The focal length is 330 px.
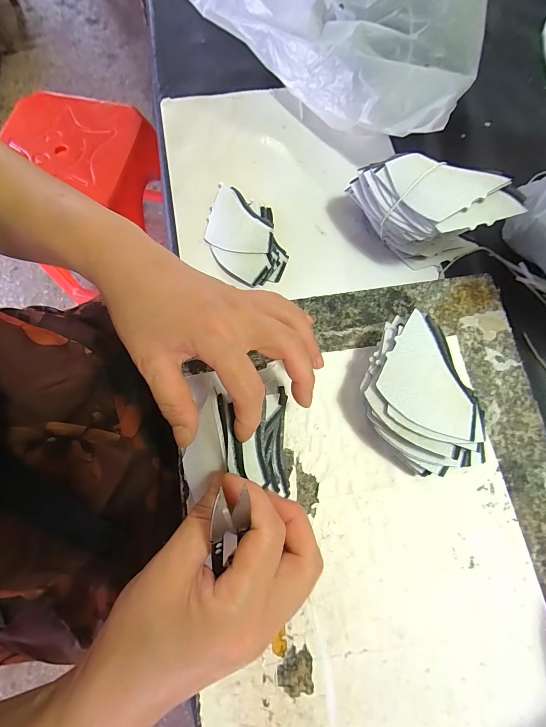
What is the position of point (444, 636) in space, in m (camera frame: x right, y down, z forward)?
(0.122, 0.194, 0.234)

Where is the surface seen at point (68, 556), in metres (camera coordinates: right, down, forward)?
(-0.189, 0.178, 0.304)

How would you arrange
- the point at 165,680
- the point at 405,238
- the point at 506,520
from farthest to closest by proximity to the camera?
the point at 405,238 > the point at 506,520 > the point at 165,680

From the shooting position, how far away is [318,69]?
34.3 cm

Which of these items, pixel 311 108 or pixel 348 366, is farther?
pixel 311 108

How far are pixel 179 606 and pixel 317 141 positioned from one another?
0.454 m

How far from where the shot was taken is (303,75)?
35.5 centimetres

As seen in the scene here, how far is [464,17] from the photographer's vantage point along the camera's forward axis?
312 millimetres

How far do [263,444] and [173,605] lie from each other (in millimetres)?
116

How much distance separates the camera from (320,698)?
0.227 m

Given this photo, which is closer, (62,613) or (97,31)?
(62,613)

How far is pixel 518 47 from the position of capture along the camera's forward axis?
43.2 cm

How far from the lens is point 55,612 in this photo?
329mm

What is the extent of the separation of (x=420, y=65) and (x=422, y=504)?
40.3 cm

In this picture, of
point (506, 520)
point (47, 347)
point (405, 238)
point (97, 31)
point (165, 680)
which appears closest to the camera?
point (165, 680)

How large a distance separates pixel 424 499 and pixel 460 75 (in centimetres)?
39.4

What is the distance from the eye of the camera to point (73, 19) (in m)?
1.551

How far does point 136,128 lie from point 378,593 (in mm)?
912

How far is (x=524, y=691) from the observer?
8.84 inches

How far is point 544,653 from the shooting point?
0.231 metres

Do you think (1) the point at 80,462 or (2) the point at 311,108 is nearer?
(1) the point at 80,462

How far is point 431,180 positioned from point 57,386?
1.271 ft

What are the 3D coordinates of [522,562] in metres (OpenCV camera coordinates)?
(0.186, 0.149, 0.246)
